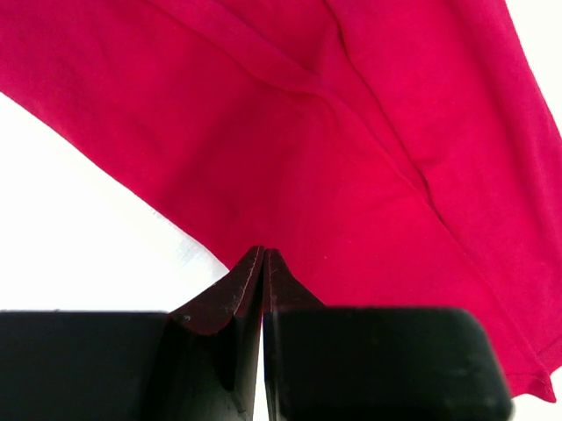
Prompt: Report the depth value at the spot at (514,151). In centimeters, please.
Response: 21.2 cm

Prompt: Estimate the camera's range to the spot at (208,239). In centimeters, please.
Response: 19.2 cm

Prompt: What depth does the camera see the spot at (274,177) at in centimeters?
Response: 18.8 cm

